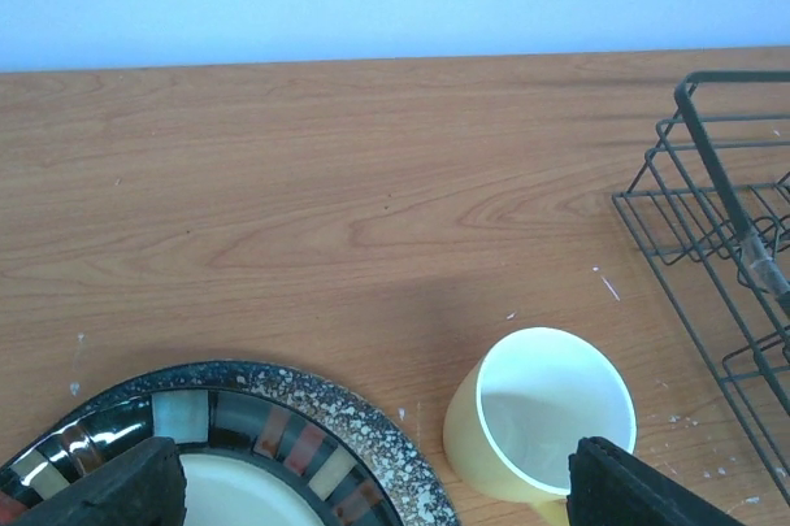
Between the wide speckled plate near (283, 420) and the mug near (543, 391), the closer to the fingers is the wide speckled plate.
